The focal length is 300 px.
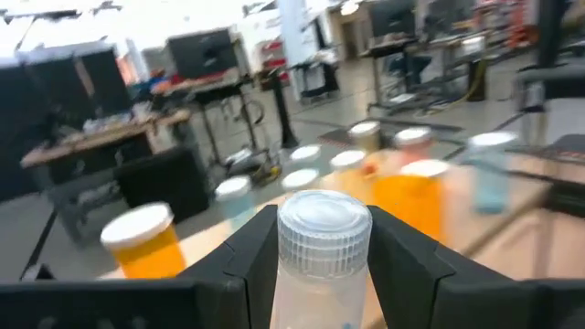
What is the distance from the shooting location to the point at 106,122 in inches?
98.20

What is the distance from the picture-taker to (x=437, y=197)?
0.181 metres

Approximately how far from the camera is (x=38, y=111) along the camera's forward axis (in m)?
2.371

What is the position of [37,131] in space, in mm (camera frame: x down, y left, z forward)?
(-296, 2107, 2399)

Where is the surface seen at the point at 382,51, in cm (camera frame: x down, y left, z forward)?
(-150.3, -113.5, 383.3)

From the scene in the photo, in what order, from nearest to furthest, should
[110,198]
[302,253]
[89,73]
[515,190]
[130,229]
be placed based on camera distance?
[302,253] → [130,229] → [515,190] → [89,73] → [110,198]

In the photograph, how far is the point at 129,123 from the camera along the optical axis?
2442 millimetres

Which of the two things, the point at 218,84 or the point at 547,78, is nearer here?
the point at 547,78

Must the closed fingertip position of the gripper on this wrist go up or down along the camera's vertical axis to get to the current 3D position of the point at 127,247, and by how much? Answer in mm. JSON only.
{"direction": "down", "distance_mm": 33}

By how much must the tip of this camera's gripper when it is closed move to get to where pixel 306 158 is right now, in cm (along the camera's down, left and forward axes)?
(-2.7, -0.1, 17.4)

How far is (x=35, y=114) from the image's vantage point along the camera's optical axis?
236.0 centimetres

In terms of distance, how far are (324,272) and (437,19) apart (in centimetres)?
481.5

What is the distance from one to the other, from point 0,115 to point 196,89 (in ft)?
5.119

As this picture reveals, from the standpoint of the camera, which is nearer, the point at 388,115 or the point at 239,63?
the point at 239,63

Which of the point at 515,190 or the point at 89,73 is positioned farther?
the point at 89,73

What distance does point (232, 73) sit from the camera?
10.385 ft

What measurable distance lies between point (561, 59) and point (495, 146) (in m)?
0.686

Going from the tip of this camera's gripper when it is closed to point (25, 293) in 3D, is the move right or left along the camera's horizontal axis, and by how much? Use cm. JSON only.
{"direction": "left", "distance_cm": 4.3}

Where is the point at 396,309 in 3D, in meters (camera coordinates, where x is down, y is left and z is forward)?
(0.038, -0.027, 0.078)

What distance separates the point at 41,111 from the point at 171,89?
1054 mm

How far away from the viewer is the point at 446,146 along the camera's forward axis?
8.943 feet

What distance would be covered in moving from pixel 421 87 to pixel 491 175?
14.319ft

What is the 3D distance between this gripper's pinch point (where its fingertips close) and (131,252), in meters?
0.148

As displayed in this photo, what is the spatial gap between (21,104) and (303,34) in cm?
416.7

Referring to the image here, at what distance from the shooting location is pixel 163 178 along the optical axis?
233.3cm

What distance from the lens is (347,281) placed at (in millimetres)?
95

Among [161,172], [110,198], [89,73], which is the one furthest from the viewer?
[110,198]
